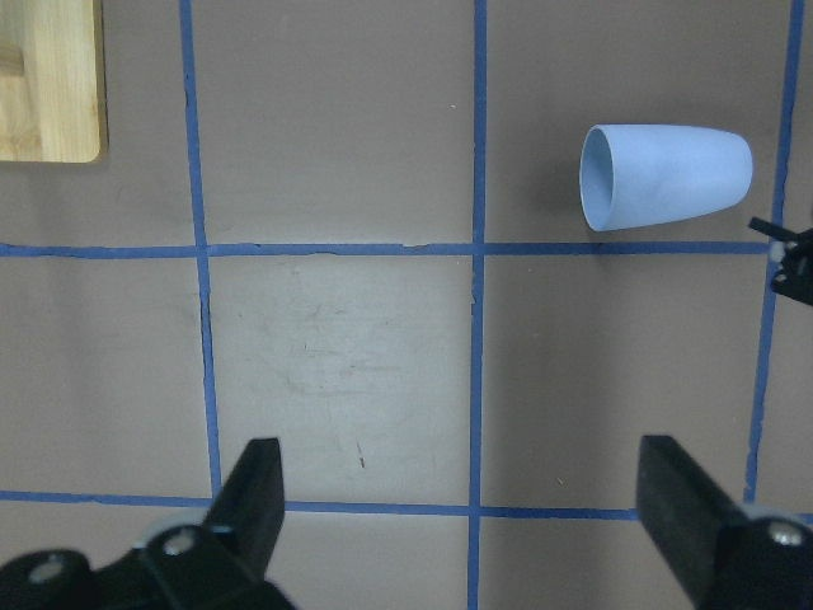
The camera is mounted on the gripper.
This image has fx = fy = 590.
(1) In the eye-in-hand camera, how far vertically is the cup from the gripper's approach line? Round it. Use a full sentence.
Solution: In gripper coordinates, the vertical delta from the gripper's pointing axis to the cup is 3in up.
(2) Give the along-axis distance from the fingertip plane to the cup. Round it. Use a full sentence.
Solution: Measured along the approach axis, the fingertips are short of the cup by 11in.
(3) Lateral shift needed to align the end effector with the cup? Round it. Use a full sentence.
Solution: The lateral offset of the cup from the gripper fingertips is 6in to the right.
